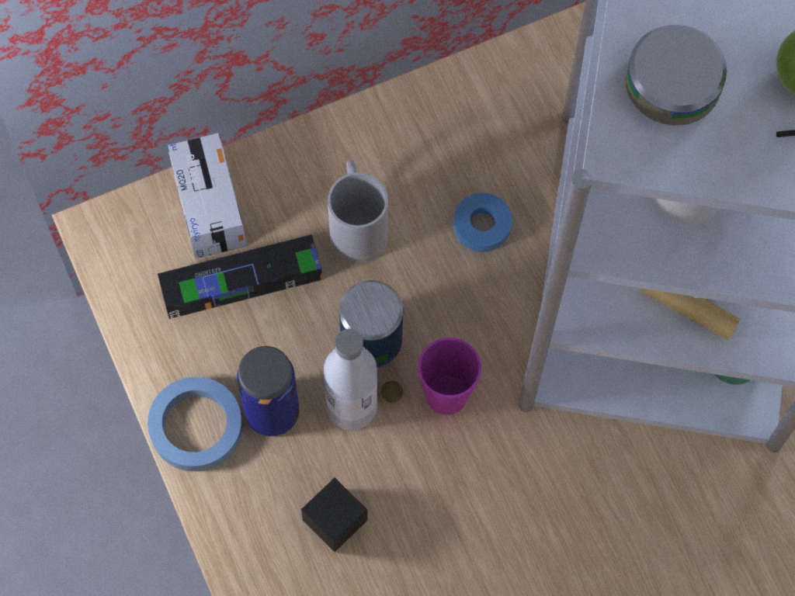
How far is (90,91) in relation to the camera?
248.8 cm

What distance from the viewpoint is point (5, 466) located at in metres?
2.97

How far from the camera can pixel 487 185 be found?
7.674ft

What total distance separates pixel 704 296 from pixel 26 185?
5.285 ft

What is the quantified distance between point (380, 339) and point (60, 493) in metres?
0.98

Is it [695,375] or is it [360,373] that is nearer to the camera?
[360,373]

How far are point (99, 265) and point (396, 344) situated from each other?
0.39 m

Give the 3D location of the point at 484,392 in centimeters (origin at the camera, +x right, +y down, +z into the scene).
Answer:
(10.4, 11.3, 224.3)

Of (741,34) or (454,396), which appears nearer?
(741,34)

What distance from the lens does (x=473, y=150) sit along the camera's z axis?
2356mm

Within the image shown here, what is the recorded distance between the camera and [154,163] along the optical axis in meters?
2.76

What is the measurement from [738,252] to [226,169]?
701mm

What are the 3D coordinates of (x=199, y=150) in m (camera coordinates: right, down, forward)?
(-0.241, -0.178, 2.274)

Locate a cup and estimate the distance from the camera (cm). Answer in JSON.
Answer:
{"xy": [449, 374], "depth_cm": 224.2}

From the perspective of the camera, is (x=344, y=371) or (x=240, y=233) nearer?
(x=344, y=371)

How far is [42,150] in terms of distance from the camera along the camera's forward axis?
2.58 m

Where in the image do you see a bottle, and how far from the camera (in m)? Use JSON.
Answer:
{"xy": [350, 382], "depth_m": 2.078}

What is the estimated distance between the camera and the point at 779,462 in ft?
7.27

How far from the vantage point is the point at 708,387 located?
7.317 feet
